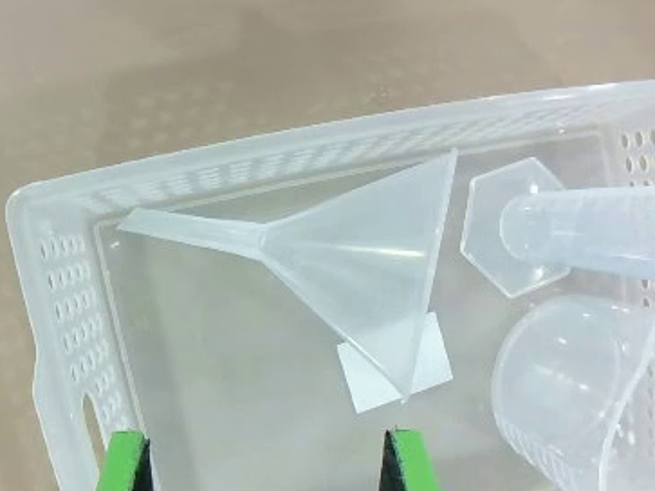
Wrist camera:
The spot at x=493, y=136 lies at roughly 0.292 m from the camera.
Along the camera's viewing axis, the spot at x=295, y=244 is 0.293 m out.
Relative to the camera, the spot at x=285, y=470 sits at a depth of 0.297 m.
Seen from the camera, the spot at x=138, y=271 lies at a depth of 0.283 m.
distance from the spot at x=493, y=136 to the spot at x=58, y=396 is roughly 0.215 m
The camera's distance to the spot at x=58, y=396 comes out to 0.211 m.
From where the picture was taken, the spot at x=139, y=8 is about 0.279 m away.
Relative to the camera, the spot at x=325, y=92 sits at a depth of 0.294 m.
